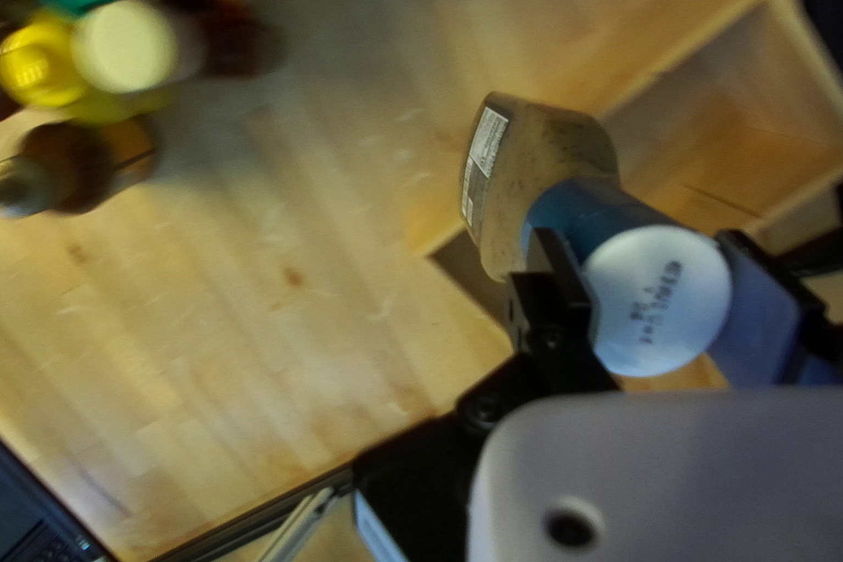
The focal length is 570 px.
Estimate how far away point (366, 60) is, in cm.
43.5
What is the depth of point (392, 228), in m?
0.484
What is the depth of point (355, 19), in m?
0.424
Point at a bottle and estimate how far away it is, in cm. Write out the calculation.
Location: (40, 79)
Edges: (10, 35), (121, 121)
Apparent size = √((121 - 10)² + (121 - 35)²) = 140 px
True size ≈ 7.4 cm
Distance = focal length · true size / apparent size = 570 · 7.4 / 140 = 30.1 cm
